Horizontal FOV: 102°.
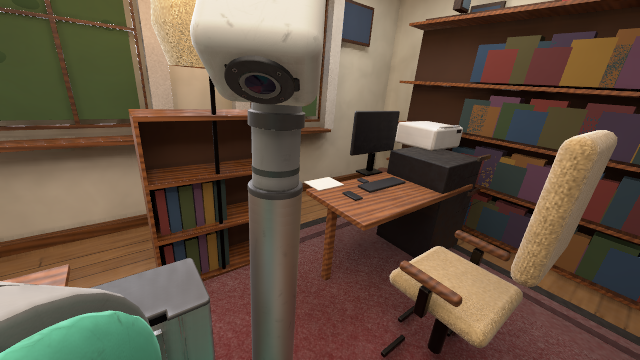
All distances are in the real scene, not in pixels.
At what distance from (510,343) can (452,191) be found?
108.8cm

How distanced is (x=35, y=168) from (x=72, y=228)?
590 millimetres

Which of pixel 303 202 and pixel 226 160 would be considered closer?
pixel 226 160

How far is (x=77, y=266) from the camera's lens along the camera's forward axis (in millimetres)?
2037

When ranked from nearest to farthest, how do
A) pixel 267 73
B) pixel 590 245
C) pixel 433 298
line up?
pixel 267 73, pixel 433 298, pixel 590 245

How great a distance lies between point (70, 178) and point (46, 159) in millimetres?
211

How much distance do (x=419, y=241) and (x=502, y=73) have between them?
181.0cm

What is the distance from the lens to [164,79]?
89.30 inches

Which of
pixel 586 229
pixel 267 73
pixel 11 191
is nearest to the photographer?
pixel 267 73

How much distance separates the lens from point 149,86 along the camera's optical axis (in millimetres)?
2255

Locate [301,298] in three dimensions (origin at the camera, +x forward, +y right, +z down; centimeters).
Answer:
(186.9, -13.3, 85.4)

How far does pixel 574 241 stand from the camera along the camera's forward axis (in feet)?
7.472

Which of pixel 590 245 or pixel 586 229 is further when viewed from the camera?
pixel 586 229

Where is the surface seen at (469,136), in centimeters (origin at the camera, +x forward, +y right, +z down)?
(279.9, 161.4, -47.0)

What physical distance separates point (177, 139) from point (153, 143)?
0.479ft

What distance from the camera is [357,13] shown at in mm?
3337

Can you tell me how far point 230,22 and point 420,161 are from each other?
2278 mm

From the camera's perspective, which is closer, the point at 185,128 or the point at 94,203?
the point at 185,128

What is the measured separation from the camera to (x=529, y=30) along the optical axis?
8.258 feet

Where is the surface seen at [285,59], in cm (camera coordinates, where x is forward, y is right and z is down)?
(13.5, -1.8, -6.3)

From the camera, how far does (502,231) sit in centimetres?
271.5

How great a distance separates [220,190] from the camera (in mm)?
1829

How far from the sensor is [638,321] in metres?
1.941
